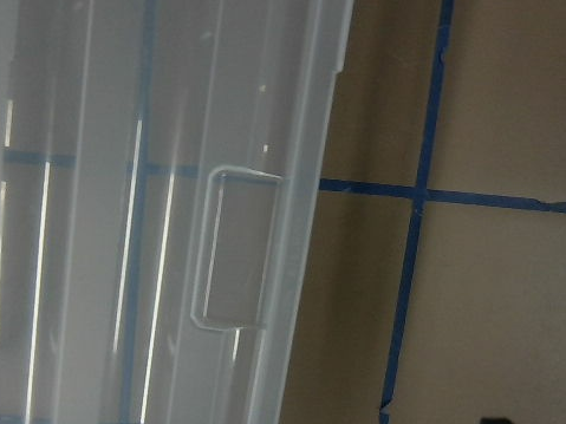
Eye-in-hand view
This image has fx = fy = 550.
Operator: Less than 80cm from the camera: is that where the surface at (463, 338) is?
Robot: Yep.
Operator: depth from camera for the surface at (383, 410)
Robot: Around 50.1cm.
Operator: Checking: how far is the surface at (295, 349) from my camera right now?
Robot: Around 48.8cm.
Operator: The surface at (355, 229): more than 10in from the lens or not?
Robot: Yep.
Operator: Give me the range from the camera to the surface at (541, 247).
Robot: Around 48.6cm.
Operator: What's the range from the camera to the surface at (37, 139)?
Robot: Around 44.8cm.
